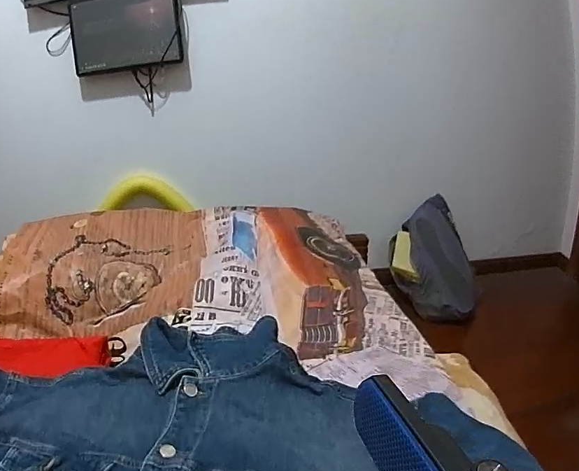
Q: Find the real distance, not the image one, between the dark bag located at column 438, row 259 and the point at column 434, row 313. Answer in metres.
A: 0.20 m
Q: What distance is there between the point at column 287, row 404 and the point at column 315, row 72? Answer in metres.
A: 1.35 m
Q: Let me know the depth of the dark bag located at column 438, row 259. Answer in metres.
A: 1.61 m
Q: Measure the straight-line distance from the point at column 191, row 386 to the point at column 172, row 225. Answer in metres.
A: 0.52 m
